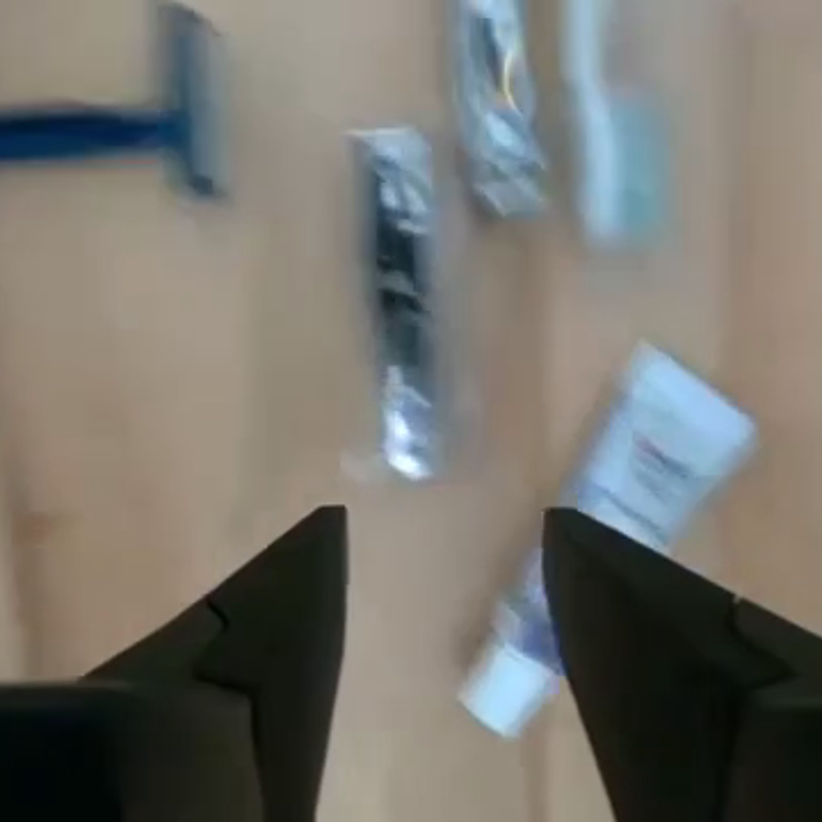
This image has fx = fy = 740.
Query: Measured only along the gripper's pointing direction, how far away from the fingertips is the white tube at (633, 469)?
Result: 7.2cm
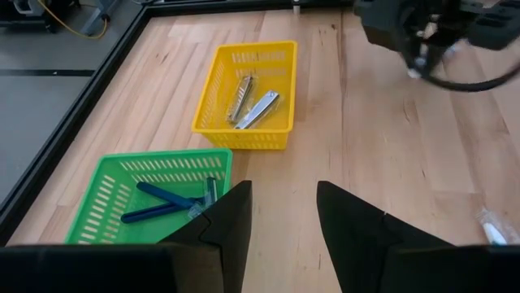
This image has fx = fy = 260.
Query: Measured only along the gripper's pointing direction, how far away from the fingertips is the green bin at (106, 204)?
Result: 15.0cm
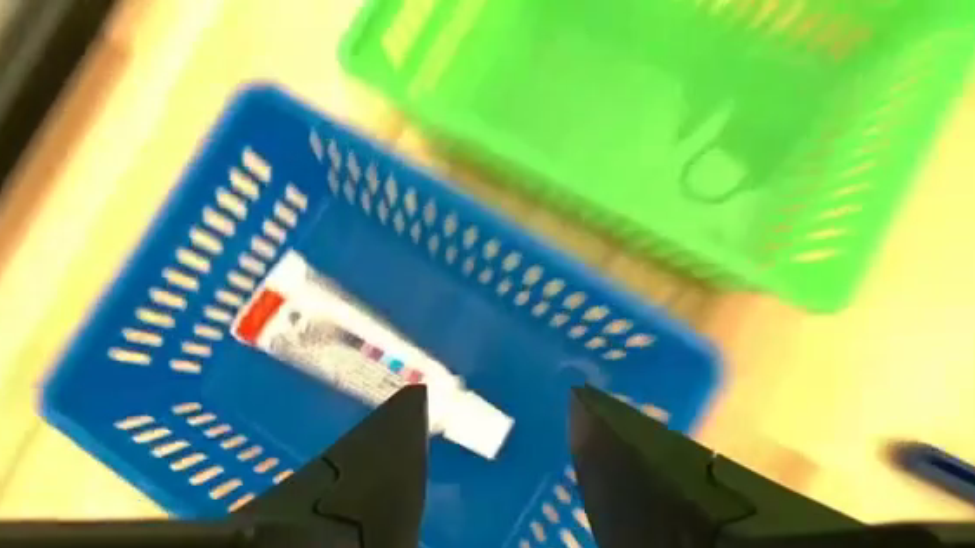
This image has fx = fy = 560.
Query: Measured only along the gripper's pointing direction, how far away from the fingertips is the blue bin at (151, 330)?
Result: 6.7cm
